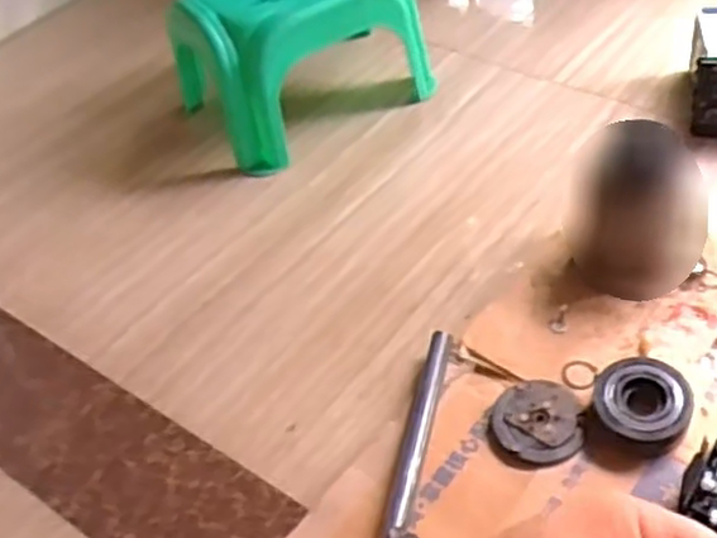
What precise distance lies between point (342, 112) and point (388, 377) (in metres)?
0.627

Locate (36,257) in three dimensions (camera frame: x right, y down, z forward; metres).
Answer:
(-0.477, -0.017, 1.350)

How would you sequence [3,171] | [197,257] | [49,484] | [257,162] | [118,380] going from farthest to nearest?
[3,171] > [257,162] > [197,257] > [118,380] > [49,484]

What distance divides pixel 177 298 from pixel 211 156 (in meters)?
0.346

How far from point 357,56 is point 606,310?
0.782 metres

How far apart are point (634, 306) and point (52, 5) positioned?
1.579m

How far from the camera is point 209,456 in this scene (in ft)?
3.370

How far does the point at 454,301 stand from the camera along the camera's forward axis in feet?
3.635

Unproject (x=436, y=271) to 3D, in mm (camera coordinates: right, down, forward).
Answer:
(106, 3, 1162)

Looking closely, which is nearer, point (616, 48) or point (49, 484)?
point (49, 484)

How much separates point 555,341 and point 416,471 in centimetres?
24.6

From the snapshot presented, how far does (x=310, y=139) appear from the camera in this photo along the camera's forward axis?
1453 mm

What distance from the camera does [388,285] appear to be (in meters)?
1.161

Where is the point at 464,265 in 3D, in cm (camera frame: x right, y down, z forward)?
(14.4, -0.5, 116.1)

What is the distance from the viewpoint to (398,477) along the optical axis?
93.0 cm

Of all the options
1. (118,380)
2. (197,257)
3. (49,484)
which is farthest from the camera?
(197,257)

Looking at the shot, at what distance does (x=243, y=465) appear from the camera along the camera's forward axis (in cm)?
99.8

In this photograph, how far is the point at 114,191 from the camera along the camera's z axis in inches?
55.84

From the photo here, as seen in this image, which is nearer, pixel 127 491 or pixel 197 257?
pixel 127 491

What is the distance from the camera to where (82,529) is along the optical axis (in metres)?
0.972

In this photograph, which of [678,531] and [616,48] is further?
[616,48]

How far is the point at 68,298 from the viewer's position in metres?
1.268

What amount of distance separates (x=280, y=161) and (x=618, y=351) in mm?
655
